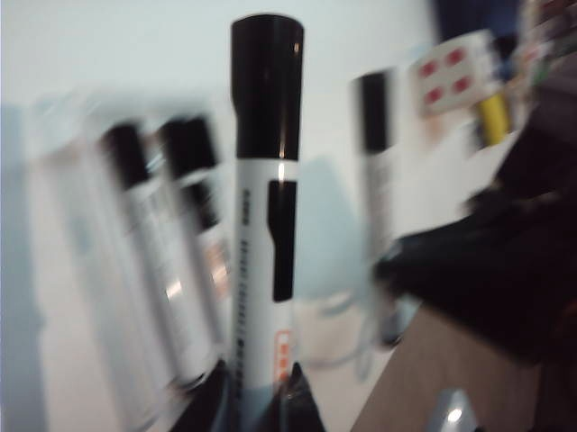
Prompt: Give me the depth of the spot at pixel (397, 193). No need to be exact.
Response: 47cm

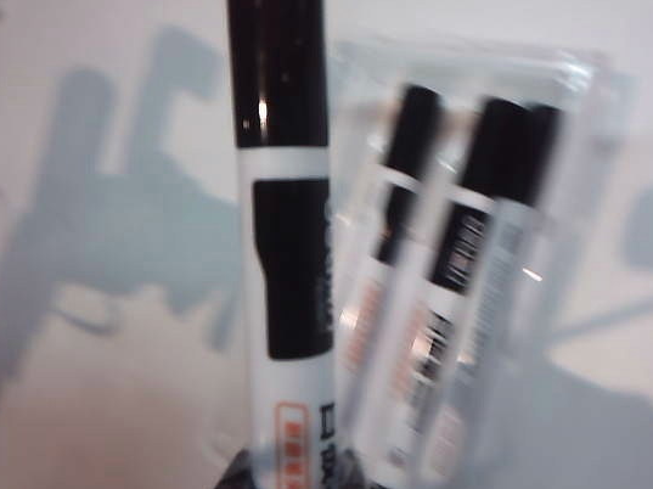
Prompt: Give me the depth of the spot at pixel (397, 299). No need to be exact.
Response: 19cm

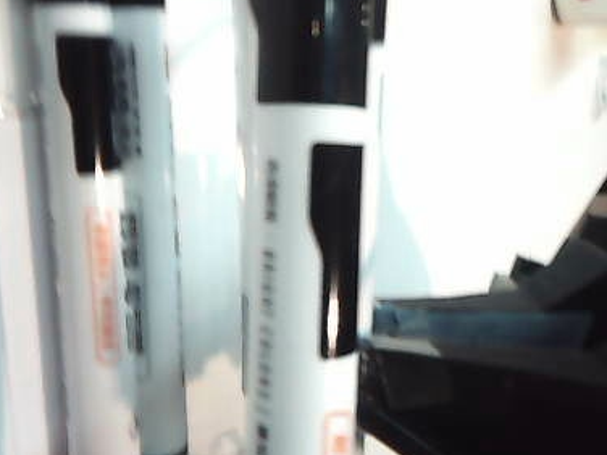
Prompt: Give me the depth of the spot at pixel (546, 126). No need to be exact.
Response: 51cm

